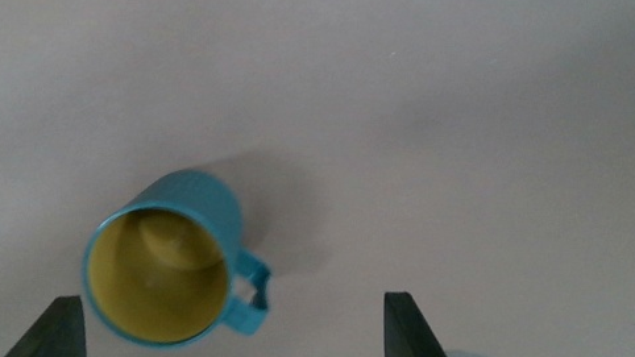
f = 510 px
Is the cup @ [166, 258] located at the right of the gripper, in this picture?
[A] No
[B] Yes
A
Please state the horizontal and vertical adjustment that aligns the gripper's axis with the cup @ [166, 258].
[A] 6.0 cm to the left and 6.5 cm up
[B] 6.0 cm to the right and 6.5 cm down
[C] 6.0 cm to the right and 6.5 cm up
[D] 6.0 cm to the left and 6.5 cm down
D
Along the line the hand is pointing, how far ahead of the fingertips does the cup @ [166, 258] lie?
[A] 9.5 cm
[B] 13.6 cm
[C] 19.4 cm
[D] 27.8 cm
C
